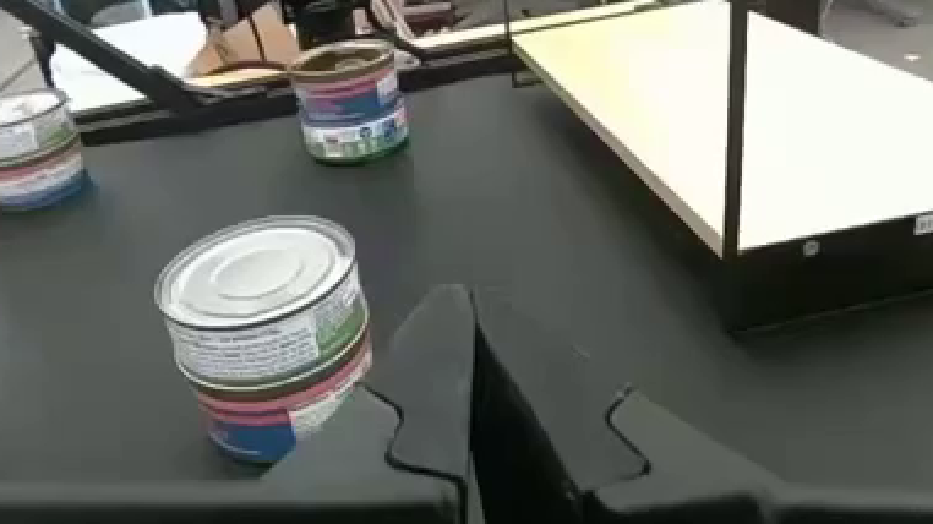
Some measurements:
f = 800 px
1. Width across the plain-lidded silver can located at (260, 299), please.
8 cm.
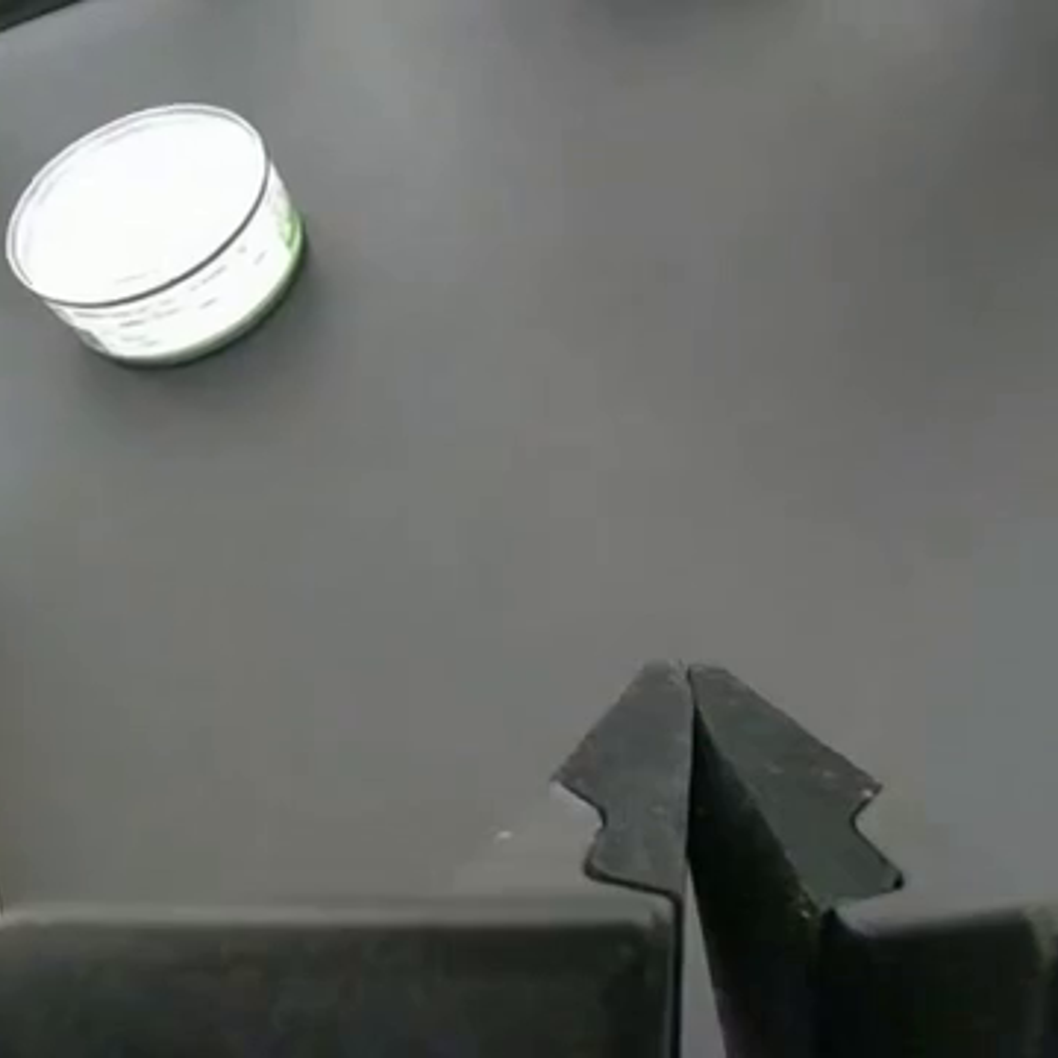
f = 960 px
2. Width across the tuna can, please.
8 cm.
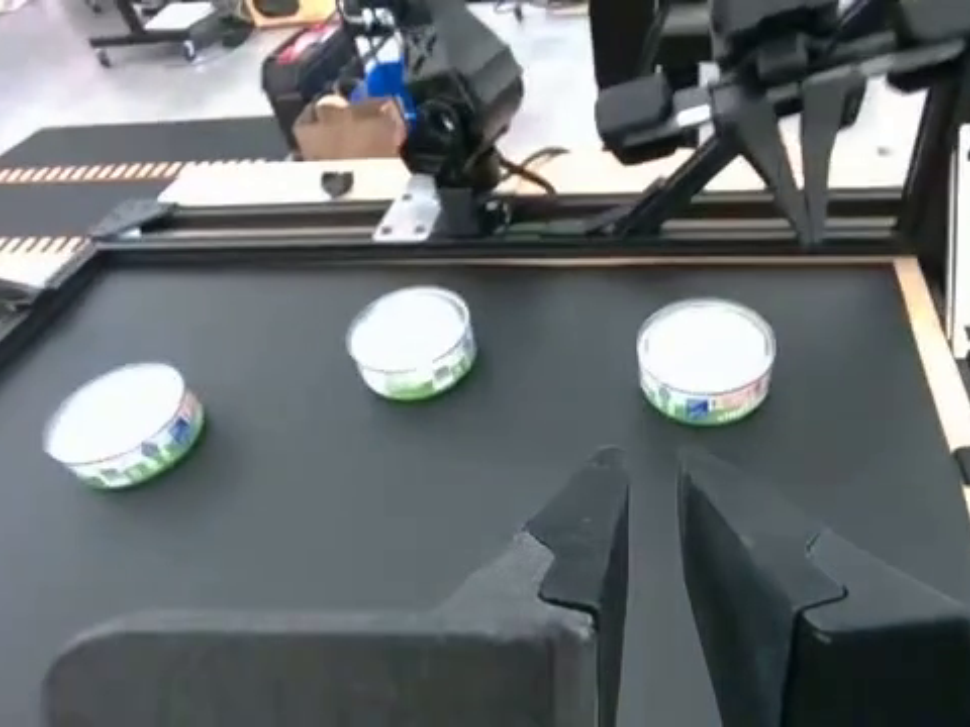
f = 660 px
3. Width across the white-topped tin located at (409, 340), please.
8 cm.
